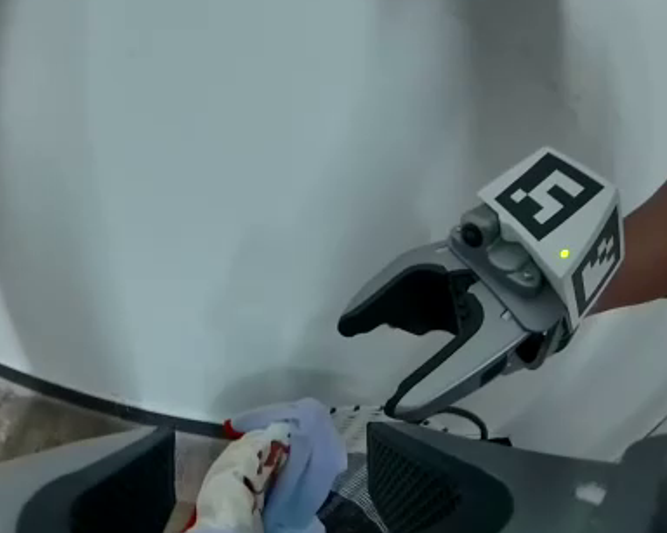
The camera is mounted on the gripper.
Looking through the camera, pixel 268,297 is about three hundred sixty-one millimetres away.
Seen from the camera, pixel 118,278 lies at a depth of two hundred ninety-three millimetres.
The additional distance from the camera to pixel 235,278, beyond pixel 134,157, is one hundred four millimetres.
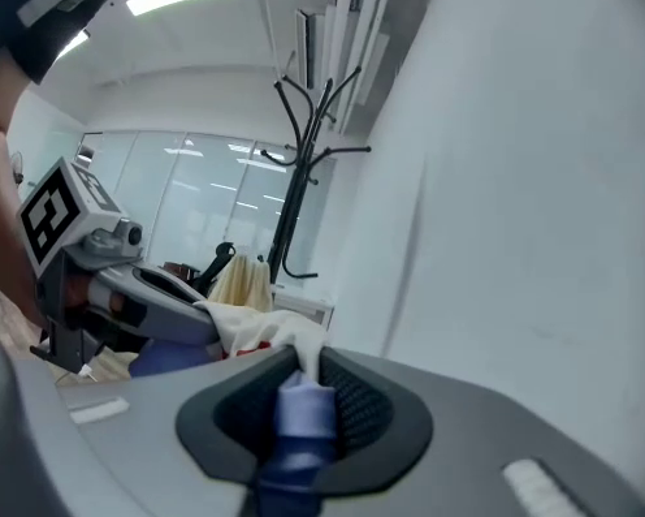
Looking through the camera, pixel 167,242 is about two thousand two hundred fifty millimetres away.
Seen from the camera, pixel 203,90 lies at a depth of two thousand thirty-three millimetres.
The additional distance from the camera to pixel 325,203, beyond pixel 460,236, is one thousand eight hundred forty-four millimetres.
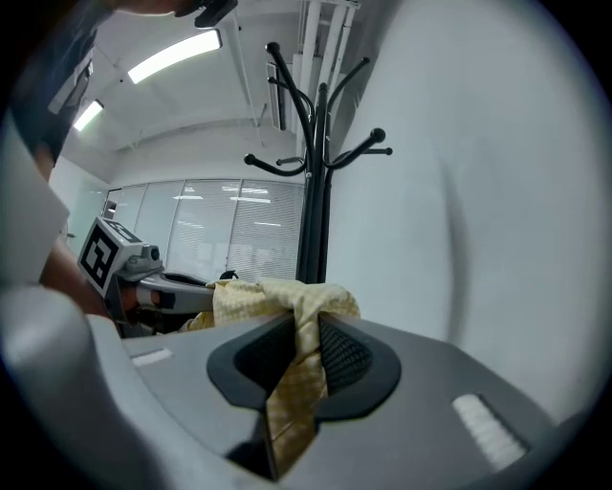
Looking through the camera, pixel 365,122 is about eight hundred ninety-eight millimetres away.
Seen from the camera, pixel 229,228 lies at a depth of one thousand nine hundred thirty-two millimetres.
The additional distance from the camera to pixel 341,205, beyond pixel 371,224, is six hundred forty-one millimetres.
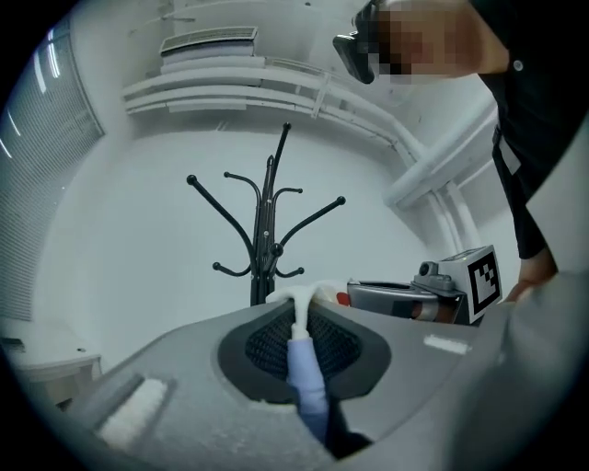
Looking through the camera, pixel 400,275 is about nine hundred sixty-seven millimetres away.
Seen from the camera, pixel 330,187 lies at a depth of one thousand seventy millimetres.
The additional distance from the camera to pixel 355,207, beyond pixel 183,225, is four hundred thirty-five millimetres.
